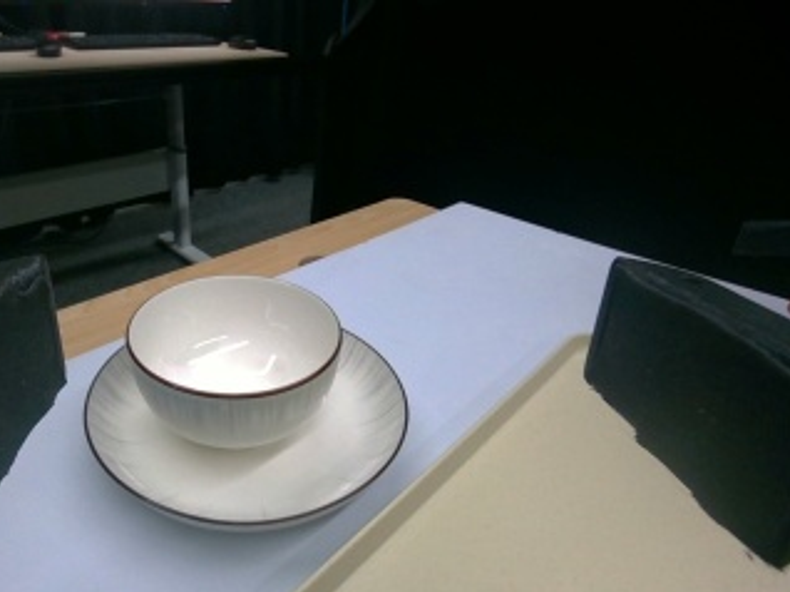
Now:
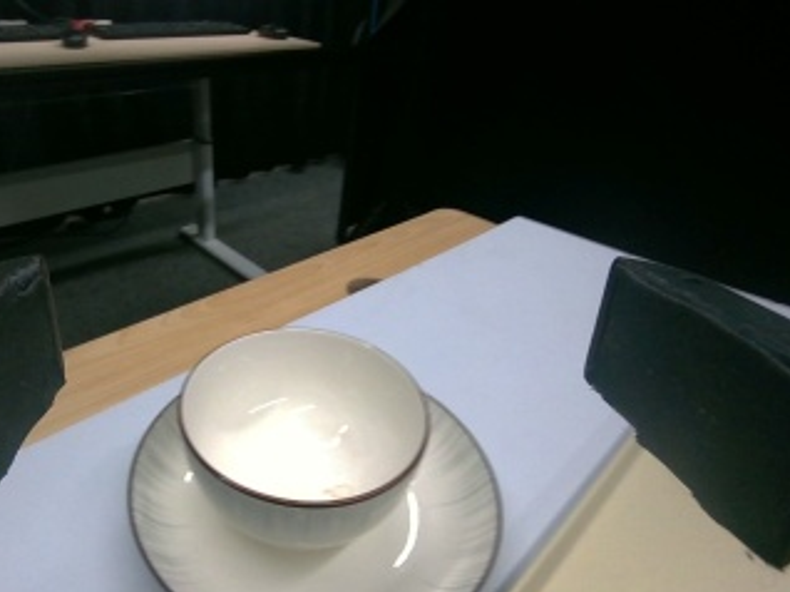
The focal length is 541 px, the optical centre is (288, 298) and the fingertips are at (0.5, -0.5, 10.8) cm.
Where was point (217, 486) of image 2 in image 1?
[155, 387]
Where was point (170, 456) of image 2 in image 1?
[123, 388]
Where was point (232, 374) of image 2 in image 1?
[174, 314]
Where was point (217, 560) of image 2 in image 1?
[164, 468]
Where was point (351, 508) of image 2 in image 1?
[268, 399]
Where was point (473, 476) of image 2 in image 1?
[389, 398]
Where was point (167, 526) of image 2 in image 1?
[122, 441]
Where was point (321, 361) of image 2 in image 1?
[255, 303]
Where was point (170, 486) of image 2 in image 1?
[124, 412]
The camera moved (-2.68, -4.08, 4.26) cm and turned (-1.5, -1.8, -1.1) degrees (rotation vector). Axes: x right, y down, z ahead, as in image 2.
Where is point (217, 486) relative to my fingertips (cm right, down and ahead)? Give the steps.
Match in image 1: (155, 387)
Lens distortion: small
With the camera's turn undone = (155, 387) rotated by (1.5, 1.8, 1.1) degrees = (172, 370)
Parallax in y = 370 - 486 = -116 px
Pixels from centre = 370 - 298 = 72 px
Depth = (focal length * move down - pixels from centre * move ahead) / parallax = (541 * (-4.08) - 72 * 4.26) / (-116) = (-2207.28 - 306.72) / (-116) = -2514 / (-116) = 21.7 cm
Right of the camera = (x - centre x) * depth / focal length = (217 - 288) * 21.7 / 541 = -2.8 cm
Down from the camera = (y - centre y) * depth / focal length = (486 - 298) * 21.7 / 541 = 7.5 cm
From the fingertips = (right, down, depth) - fingertips = (-2.8, 7.5, 21.7) - (0.5, -0.5, 10.8) = (-3.3, 8.0, 10.9) cm
Between the fingers? no
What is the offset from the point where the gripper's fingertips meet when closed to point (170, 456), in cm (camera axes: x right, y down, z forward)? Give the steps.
Match in image 1: (123, 388)
Lens distortion: small
With the camera's turn undone = (123, 388) rotated by (1.5, 1.8, 1.1) degrees = (140, 370)
Parallax in y = 370 - 456 = -86 px
Pixels from centre = 370 - 298 = 72 px
Depth = (focal length * move down - pixels from centre * move ahead) / parallax = (541 * (-4.08) - 72 * 4.26) / (-86) = (-2207.28 - 306.72) / (-86) = -2514 / (-86) = 29.2 cm
Right of the camera = (x - centre x) * depth / focal length = (170 - 288) * 29.2 / 541 = -6.4 cm
Down from the camera = (y - centre y) * depth / focal length = (456 - 298) * 29.2 / 541 = 8.5 cm
From the fingertips = (right, down, depth) - fingertips = (-6.4, 8.5, 29.2) - (0.5, -0.5, 10.8) = (-6.9, 9.0, 18.4) cm
Between the fingers? no
